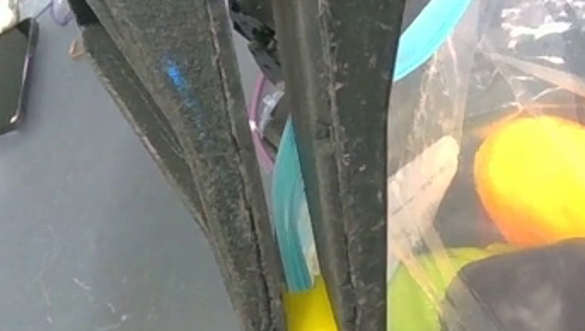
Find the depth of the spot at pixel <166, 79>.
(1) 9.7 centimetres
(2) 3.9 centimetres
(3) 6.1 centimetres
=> 1
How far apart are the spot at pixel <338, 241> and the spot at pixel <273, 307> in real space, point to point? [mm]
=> 14 millimetres
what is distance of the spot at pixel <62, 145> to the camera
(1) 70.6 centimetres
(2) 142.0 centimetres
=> 1
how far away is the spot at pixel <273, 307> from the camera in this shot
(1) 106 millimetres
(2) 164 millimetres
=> 1
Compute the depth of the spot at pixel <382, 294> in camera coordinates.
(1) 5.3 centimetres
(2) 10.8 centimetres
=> 2
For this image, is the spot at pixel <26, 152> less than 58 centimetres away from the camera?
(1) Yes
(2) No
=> 2
